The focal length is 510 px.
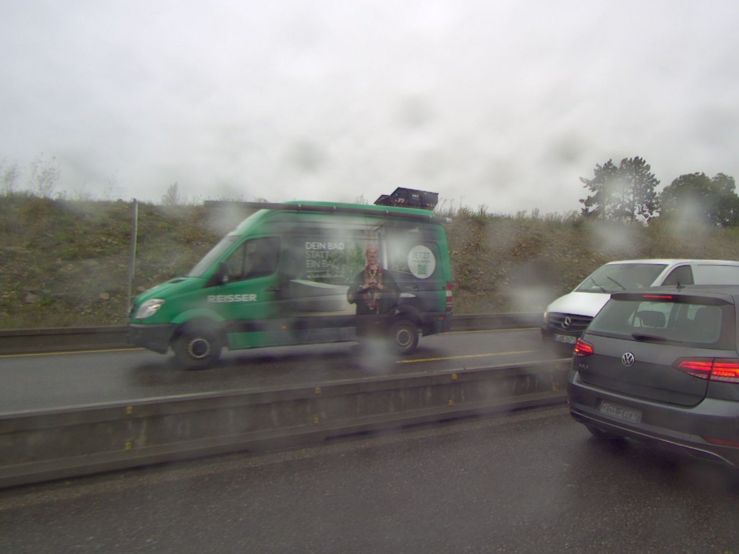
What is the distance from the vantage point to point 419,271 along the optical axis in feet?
32.6

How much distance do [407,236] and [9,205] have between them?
17839 mm

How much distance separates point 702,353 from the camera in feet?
10.0

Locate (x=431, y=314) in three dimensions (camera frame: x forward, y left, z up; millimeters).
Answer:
(10044, -1251, -715)

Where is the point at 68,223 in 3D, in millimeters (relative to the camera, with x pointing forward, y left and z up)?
(19808, 10997, 1887)

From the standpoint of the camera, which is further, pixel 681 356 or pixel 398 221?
pixel 398 221

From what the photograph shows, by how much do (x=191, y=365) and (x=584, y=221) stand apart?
34.3 meters

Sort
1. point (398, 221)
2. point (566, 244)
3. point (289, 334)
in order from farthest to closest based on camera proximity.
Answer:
point (566, 244) > point (398, 221) > point (289, 334)

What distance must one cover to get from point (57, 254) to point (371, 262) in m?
13.8

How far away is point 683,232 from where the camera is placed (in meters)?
39.6

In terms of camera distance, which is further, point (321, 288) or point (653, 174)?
point (653, 174)

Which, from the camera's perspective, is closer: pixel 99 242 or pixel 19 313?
pixel 19 313

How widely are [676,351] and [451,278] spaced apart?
23.3 feet

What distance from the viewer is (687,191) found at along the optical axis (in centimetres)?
7442

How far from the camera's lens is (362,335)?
31.1 ft

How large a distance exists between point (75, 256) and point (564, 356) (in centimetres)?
1887

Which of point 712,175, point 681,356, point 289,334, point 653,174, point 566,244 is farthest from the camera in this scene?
point 712,175

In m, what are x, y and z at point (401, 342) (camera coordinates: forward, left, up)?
(9.85, -0.63, -1.23)

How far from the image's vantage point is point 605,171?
6294cm

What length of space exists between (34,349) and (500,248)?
22900mm

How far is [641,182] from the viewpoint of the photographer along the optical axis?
60.1 meters

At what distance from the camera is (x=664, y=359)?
3.15m

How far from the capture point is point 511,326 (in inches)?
590
